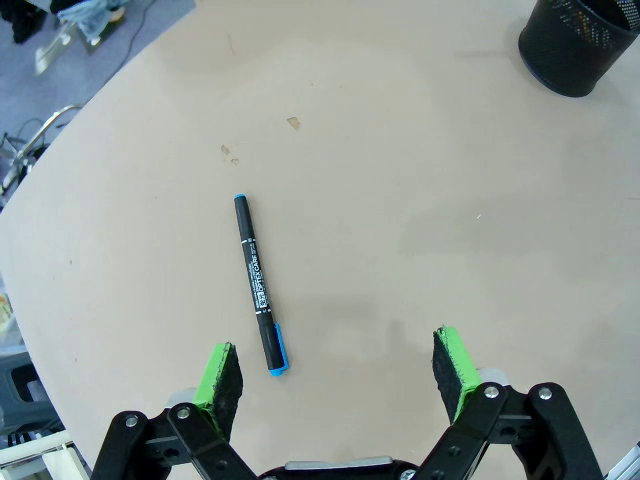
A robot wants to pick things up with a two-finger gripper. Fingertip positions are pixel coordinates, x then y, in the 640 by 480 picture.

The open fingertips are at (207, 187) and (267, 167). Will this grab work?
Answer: No

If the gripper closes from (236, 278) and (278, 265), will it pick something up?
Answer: Yes

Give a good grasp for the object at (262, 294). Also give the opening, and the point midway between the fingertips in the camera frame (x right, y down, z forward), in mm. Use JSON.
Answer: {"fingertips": [[240, 289], [281, 278]], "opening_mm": 32, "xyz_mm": [-42, 28, 255]}

